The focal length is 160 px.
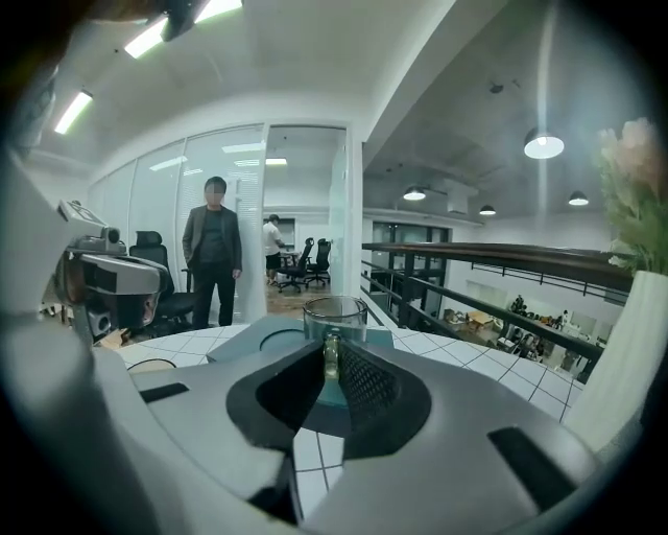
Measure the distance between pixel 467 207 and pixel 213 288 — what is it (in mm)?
4941

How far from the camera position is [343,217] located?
1660mm

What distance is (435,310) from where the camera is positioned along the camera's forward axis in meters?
5.164

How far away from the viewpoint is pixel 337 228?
198.8cm

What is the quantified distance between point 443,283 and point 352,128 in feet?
18.392

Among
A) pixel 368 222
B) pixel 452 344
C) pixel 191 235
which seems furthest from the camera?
pixel 368 222

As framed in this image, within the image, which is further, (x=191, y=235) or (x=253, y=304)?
(x=253, y=304)

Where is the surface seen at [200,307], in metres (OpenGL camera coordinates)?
(-1.135, -0.354, -1.078)

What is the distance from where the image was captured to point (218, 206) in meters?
1.147

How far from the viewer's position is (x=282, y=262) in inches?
128.93

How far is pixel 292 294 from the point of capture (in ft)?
9.798

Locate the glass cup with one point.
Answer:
[335, 318]

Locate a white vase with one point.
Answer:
(626,367)

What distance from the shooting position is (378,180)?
3.885 m

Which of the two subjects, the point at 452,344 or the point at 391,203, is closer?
the point at 452,344

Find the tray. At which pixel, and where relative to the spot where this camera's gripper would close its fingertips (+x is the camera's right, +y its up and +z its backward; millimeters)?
[242, 345], offset (-121, -58, -82)

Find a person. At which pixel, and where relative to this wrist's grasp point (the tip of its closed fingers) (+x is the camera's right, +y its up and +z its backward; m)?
(215, 261), offset (-0.976, 0.087, -1.013)

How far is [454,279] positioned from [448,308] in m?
1.126

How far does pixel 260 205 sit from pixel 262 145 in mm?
669

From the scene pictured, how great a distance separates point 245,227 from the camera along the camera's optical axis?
1.462 m

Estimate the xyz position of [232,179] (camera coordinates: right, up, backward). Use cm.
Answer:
(-108.0, 91.3, -136.7)
